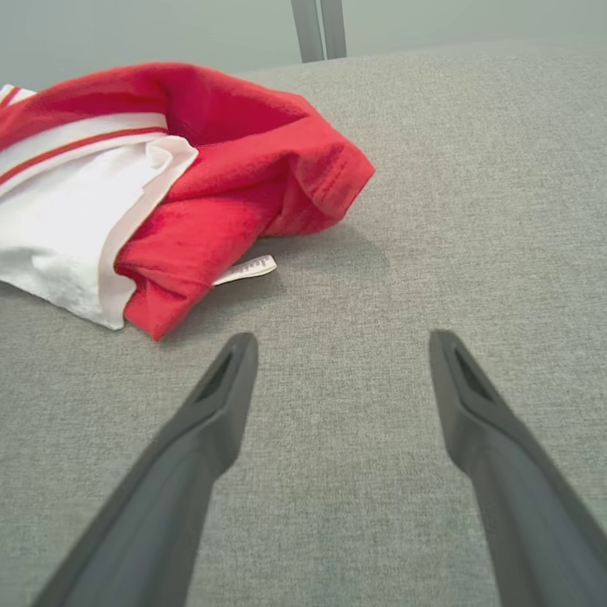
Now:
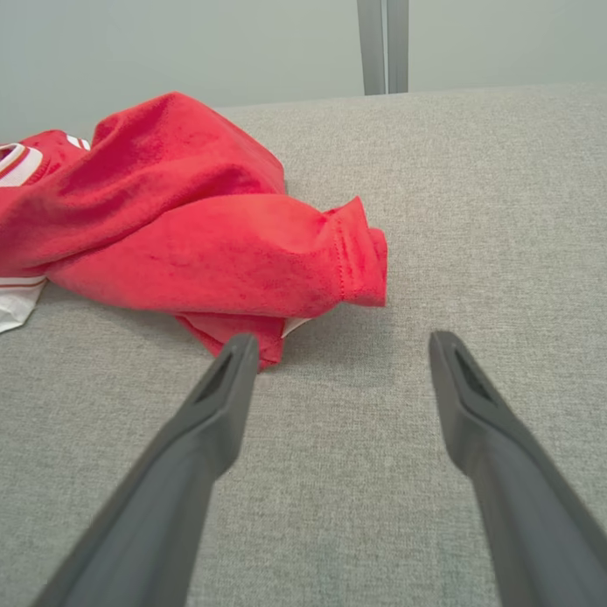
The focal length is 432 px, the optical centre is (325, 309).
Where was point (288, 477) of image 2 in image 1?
hidden
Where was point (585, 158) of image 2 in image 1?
[509, 108]
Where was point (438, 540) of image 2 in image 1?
[366, 491]
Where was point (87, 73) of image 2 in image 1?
[10, 61]
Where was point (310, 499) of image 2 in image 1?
[238, 465]
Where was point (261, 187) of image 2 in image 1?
moved
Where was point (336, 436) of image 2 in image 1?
[262, 399]
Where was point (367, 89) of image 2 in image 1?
[304, 57]
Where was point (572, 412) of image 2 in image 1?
[494, 353]
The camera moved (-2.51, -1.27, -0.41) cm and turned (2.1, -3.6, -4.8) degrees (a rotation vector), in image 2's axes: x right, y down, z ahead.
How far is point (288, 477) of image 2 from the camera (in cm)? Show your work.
In image 1: hidden, so can't triangulate
Estimated depth ≈ 19.4 cm
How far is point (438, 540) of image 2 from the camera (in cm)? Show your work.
In image 1: (366, 491)
Lens distortion: small
Corrected for the turn = (366, 491) rotated by (-2.1, 3.6, 4.8) degrees = (378, 515)
Parallax in x = 378 - 438 = -60 px
Pixels from centre = 378 - 325 = 53 px
Depth = (focal length · move right - pixels from centre · move ahead) / parallax = (432 · (-2.51) - 53 · (-0.41)) / (-60) = (-1084.32 - (-21.73)) / (-60) = -1062.59 / (-60) = 17.7 cm
